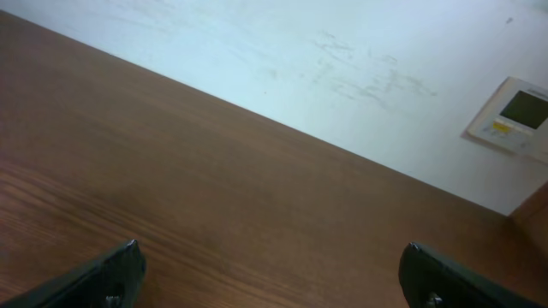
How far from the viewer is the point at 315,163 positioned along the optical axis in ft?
1.751

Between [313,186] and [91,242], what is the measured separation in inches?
12.45

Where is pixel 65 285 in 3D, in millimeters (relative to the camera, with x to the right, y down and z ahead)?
(-46, 30, 62)

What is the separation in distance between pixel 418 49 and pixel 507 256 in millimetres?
413

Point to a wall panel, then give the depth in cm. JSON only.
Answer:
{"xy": [514, 115], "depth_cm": 54.1}

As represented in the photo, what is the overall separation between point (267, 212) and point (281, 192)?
2.16 inches

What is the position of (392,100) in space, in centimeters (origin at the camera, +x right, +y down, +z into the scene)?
(24.9, -10.8, 56.9)

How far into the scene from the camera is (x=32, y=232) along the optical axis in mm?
245

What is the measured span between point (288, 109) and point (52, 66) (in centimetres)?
45.2

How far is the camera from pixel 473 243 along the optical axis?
49.4cm

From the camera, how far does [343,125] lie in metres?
0.611

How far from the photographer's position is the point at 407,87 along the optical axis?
21.77 inches

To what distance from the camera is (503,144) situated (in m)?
0.571

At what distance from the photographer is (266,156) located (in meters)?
0.493

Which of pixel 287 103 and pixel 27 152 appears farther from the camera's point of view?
pixel 287 103

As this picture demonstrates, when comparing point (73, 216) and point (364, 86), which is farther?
point (364, 86)

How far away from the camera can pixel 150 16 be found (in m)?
0.570

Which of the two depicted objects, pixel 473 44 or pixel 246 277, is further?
pixel 473 44
